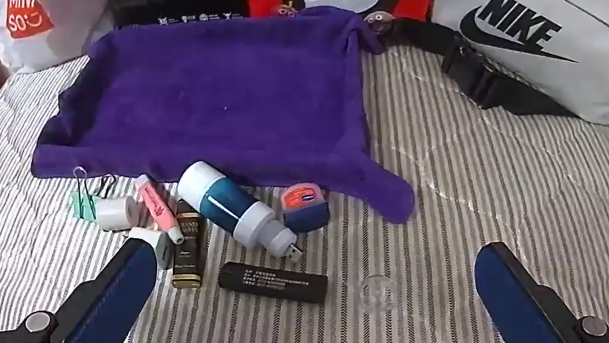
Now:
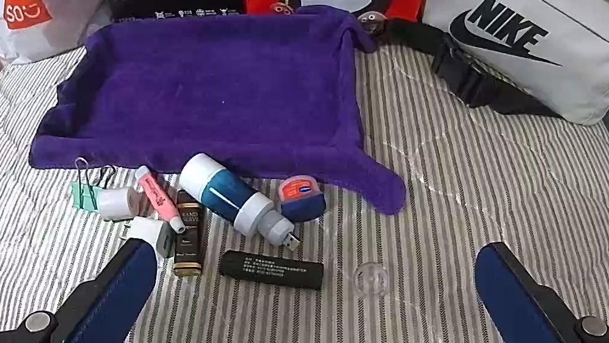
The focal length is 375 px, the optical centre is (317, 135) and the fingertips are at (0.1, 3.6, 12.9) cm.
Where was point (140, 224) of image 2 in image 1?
[138, 235]
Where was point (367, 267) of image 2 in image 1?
[373, 280]
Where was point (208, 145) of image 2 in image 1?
[208, 153]
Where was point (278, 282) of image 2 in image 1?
[279, 295]
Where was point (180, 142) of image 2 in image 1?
[180, 150]
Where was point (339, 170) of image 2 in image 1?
[344, 177]
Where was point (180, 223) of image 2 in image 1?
[179, 233]
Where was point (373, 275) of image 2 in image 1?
[380, 289]
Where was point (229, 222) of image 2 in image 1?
[228, 232]
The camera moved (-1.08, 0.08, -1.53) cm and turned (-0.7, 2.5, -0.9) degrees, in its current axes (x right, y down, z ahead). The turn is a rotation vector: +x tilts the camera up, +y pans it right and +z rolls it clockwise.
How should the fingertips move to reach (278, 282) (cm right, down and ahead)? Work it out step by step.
Match in image 1: (279, 295)
Lens distortion: small
Corrected for the turn = (279, 295) rotated by (0.7, -2.5, 0.9) degrees = (260, 290)
Disparity in x = 260 − 278 = -18 px
Pixels from centre = 260 − 317 = -57 px
Depth = (focal length × move right − pixels from centre × move ahead) / disparity = (375 × (-1.08) − (-57) × (-1.53)) / (-18) = (-405 − 87.21) / (-18) = -492.21 / (-18) = 27.3 cm
Right of the camera ≈ -3.0 cm
Down from the camera ≈ 11.4 cm
From the fingertips = (right, down, depth) − fingertips = (-3.0, 11.4, 27.3) − (0.1, 3.6, 12.9) = (-3.1, 7.8, 14.4) cm
Between the fingers? no
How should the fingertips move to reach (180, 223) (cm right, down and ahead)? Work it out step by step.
Match in image 1: (179, 233)
Lens distortion: too large to triangulate
Depth by eye ≈ 28.3 cm
Right of the camera ≈ -11.0 cm
Down from the camera ≈ 7.1 cm
From the fingertips = (right, down, depth) − fingertips = (-11.0, 7.1, 28.3) − (0.1, 3.6, 12.9) = (-11.1, 3.5, 15.4) cm
Between the fingers? no
